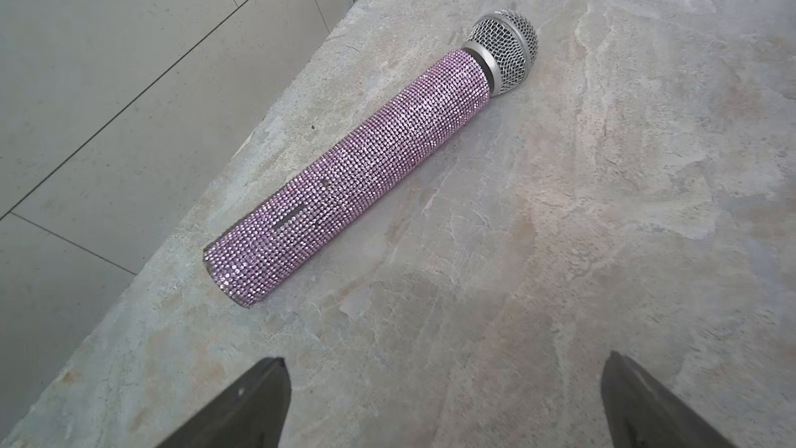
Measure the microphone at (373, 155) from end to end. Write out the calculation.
Actual size: about 22.4 cm
Edge pixels: (218, 286), (530, 25)
Apparent size = sqrt((530 - 218)^2 + (286 - 25)^2) = 407 px
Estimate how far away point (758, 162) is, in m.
0.188
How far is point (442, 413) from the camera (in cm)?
14.4
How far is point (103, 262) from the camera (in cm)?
22.3
